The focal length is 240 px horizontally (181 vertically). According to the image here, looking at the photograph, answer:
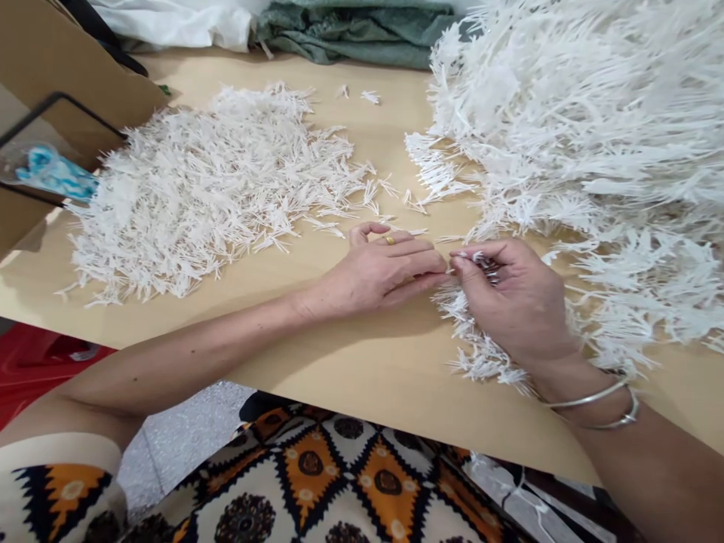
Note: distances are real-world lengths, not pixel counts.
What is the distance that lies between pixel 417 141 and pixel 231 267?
30.5 centimetres

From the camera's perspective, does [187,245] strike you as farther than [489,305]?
Yes

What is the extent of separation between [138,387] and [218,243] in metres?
0.19

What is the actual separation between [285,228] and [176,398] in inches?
9.52

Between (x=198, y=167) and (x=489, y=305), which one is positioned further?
(x=198, y=167)

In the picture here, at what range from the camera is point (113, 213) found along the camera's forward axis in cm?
25.1

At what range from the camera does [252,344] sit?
194 millimetres

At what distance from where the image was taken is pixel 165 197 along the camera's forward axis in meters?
0.26

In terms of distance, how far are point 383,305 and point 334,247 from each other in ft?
0.37

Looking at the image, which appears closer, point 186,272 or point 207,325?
point 207,325

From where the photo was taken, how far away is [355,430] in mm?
277

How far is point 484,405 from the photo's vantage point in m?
0.25

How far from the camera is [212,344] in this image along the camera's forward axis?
0.19 m

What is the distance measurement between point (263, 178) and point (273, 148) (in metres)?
0.06

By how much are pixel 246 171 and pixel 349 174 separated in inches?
4.91

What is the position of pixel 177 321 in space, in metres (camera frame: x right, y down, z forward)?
(-0.211, 0.076, 0.245)

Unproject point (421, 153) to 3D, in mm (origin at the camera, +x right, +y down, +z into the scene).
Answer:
(70, -190, 301)

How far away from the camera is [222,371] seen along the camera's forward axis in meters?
0.20

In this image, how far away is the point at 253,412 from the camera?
368mm

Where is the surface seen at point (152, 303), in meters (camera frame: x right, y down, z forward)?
(-0.246, 0.049, 0.248)

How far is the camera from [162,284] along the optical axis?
24.9cm
